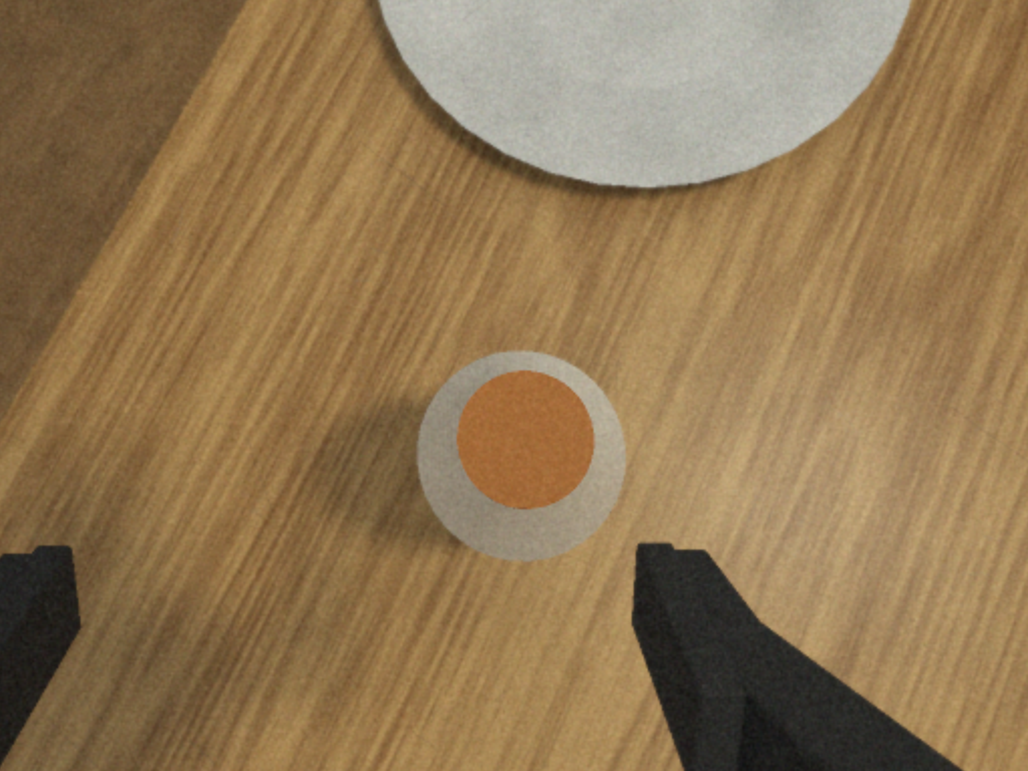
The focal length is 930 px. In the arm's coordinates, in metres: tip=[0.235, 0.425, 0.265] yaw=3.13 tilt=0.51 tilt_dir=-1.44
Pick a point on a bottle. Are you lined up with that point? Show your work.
Bottle: pixel (522, 455)
Going straight down, the gripper lands at: (447, 539)
Offset right in the picture ≈ 0.027 m
Offset up in the picture ≈ 0.022 m
Picture right, in the arm's axes = (cos(yaw), sin(yaw)) = (cos(3.13), sin(3.13)) = (-1.000, 0.012)
Picture up, in the arm's axes = (-sin(yaw), cos(yaw)) = (-0.012, -1.000)
Move = offset right × picture right + offset up × picture up = 0.027 × (-1.000, 0.012) + 0.022 × (-0.012, -1.000) = (-0.027, -0.022) m
Goal = tip + move = (0.235, 0.425) + (-0.027, -0.022) = (0.208, 0.403) m
Length of the move = √((-0.027)² + (-0.022)²) = 0.035 m
Lined up (within 0.02 m)? 0.035 ≥ 0.02, so no
